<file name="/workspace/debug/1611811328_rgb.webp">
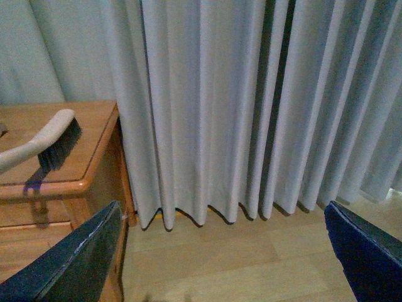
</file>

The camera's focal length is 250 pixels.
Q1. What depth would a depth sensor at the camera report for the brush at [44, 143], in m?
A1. Around 0.415 metres.

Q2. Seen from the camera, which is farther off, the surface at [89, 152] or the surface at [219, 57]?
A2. The surface at [219, 57].

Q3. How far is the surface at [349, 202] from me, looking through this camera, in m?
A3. Around 1.166 metres.

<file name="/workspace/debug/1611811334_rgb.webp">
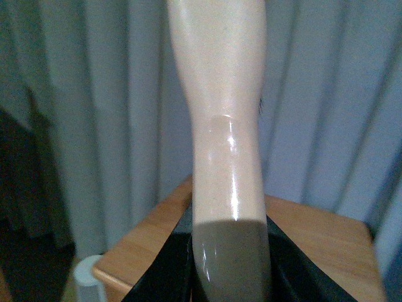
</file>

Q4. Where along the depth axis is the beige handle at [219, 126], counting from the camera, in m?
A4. Around 0.079 metres.

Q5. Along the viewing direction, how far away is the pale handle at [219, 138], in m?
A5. Around 0.078 metres.

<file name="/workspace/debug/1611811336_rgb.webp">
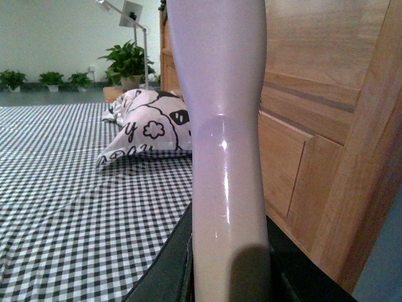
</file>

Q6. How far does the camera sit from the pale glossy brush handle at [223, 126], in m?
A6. Around 0.081 metres.

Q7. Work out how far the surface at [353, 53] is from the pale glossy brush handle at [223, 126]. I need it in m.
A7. Around 0.381 metres.

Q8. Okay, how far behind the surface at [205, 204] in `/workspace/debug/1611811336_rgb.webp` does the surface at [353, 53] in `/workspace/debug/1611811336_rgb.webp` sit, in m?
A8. Around 0.288 metres.

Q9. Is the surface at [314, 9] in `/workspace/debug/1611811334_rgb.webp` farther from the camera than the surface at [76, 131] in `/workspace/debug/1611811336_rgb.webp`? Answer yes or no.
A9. No.

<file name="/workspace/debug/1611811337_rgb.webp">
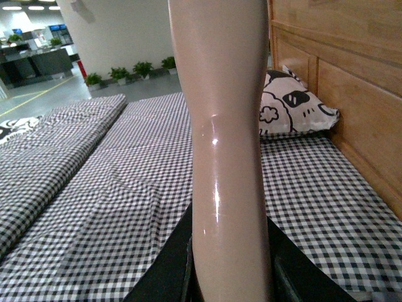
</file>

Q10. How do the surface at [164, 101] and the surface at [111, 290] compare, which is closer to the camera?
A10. The surface at [111, 290].

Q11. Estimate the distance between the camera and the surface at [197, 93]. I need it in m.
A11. Around 0.092 metres.

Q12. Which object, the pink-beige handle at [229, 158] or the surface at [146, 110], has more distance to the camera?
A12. The surface at [146, 110].

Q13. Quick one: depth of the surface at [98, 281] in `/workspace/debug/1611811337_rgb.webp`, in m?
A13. Around 0.565 metres.

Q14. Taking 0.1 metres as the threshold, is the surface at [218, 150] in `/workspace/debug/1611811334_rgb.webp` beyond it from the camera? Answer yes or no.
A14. No.

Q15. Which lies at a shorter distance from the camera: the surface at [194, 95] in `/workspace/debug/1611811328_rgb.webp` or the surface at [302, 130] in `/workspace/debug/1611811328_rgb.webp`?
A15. The surface at [194, 95] in `/workspace/debug/1611811328_rgb.webp`.

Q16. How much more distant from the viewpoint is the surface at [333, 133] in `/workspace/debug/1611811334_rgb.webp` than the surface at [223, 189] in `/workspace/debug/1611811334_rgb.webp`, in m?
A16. Around 0.479 metres.

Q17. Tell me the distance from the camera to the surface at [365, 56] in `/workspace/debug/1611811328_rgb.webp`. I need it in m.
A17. Around 0.786 metres.

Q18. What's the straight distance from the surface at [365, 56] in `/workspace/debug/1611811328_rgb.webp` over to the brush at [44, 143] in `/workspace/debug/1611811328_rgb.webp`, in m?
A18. Around 0.915 metres.

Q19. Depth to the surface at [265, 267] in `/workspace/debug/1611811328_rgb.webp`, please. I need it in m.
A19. Around 0.889 metres.

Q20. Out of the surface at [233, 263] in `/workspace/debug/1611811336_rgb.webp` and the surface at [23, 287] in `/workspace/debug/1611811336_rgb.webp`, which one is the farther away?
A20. The surface at [23, 287] in `/workspace/debug/1611811336_rgb.webp`.

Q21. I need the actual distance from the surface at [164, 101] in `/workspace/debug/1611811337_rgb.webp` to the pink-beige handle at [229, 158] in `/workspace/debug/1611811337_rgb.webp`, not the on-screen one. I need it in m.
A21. Around 1.476 metres.

